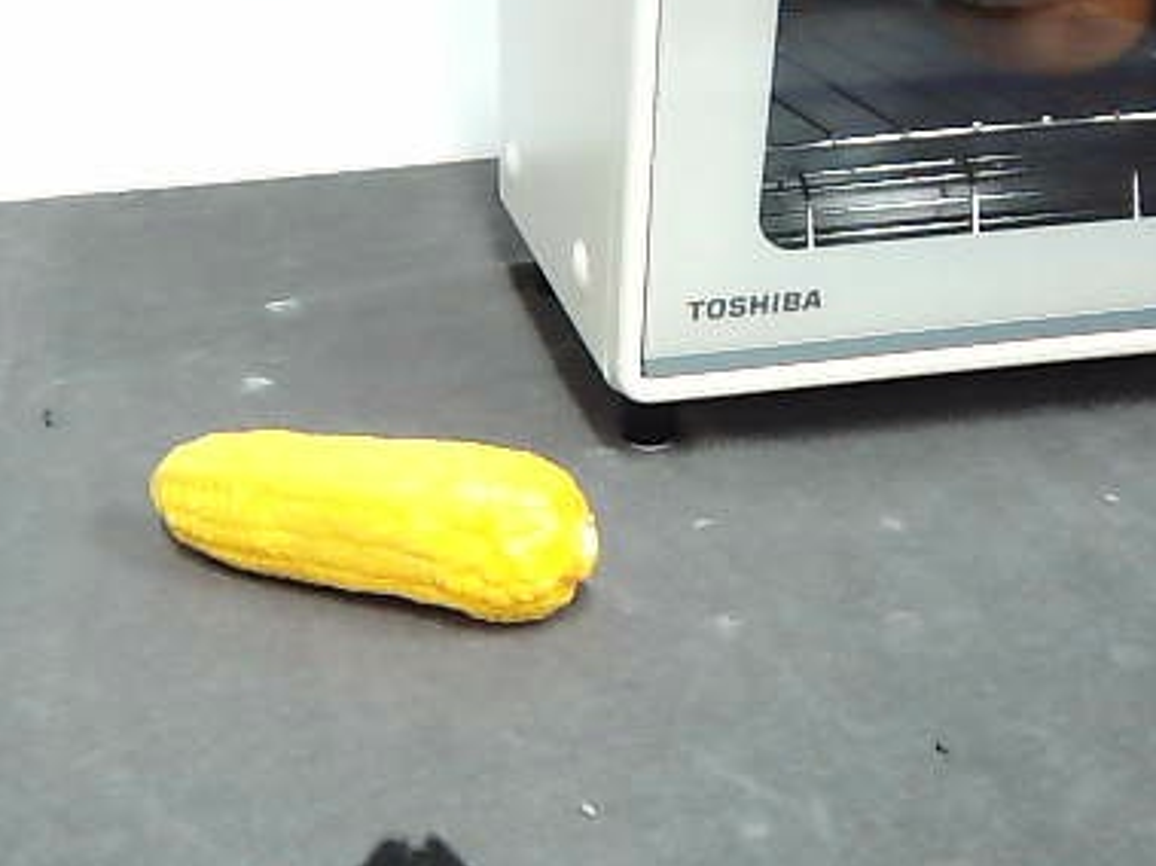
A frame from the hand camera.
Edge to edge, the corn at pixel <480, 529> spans 0.041 metres.
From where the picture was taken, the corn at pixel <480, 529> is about 0.351 metres away.
